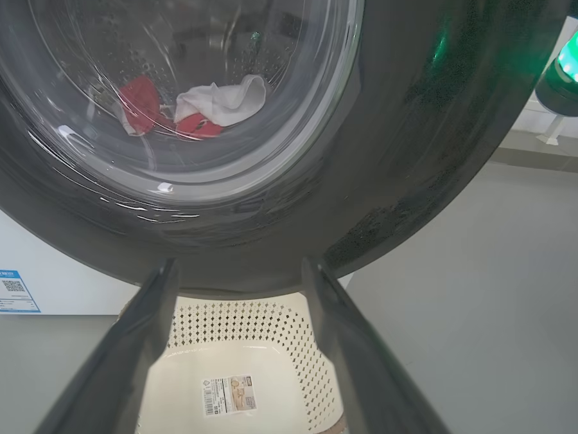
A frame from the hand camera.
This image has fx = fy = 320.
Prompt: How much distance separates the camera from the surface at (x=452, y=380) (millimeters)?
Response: Looks like 573 mm.

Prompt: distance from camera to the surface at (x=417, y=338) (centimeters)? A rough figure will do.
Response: Close to 63 cm.

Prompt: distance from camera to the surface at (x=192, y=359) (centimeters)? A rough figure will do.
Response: Around 49 cm.

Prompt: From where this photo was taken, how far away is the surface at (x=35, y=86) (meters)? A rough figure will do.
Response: The surface at (x=35, y=86) sits about 0.27 m away.

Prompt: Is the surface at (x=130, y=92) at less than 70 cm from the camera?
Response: yes

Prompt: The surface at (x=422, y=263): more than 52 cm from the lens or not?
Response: yes

